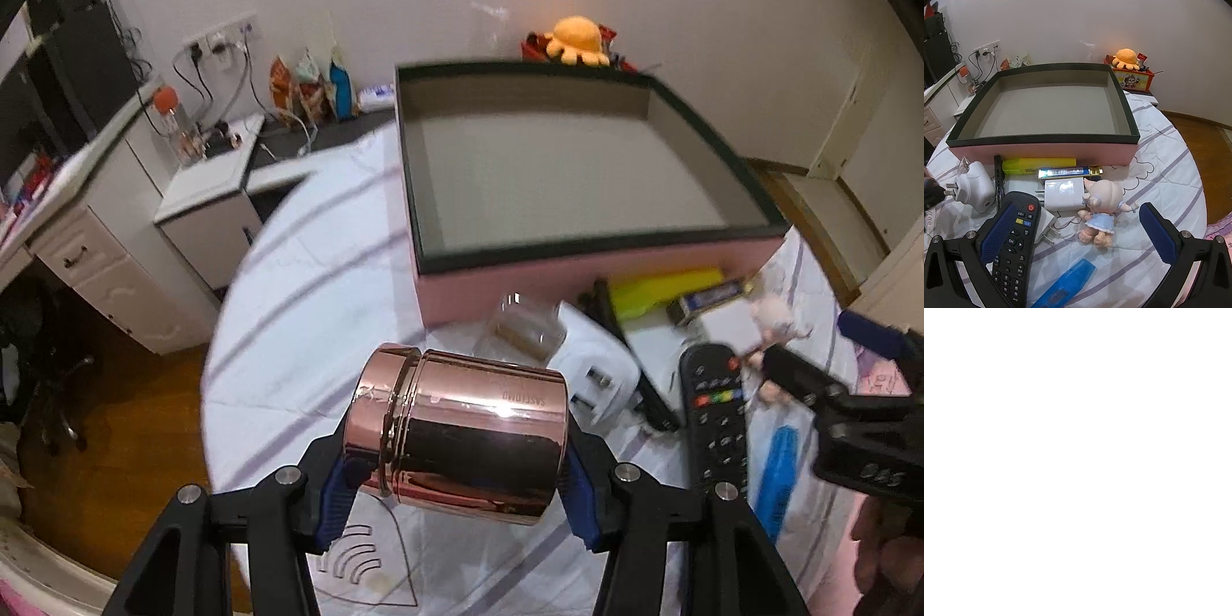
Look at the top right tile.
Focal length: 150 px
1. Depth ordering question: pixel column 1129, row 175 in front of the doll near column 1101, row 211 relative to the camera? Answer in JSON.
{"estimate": false}
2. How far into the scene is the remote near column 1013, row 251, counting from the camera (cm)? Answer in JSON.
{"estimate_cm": 11}
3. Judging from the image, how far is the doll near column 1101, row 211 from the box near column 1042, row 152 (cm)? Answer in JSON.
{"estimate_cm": 10}
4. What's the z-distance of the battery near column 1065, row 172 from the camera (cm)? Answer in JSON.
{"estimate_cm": 18}
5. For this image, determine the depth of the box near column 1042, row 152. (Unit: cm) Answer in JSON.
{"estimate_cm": 18}
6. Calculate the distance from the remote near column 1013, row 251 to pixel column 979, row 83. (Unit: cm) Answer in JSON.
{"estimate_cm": 135}
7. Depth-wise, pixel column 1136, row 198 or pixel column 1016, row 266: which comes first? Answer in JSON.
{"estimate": "pixel column 1016, row 266"}
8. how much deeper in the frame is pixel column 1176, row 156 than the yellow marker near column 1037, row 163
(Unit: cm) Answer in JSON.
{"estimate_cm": 3}
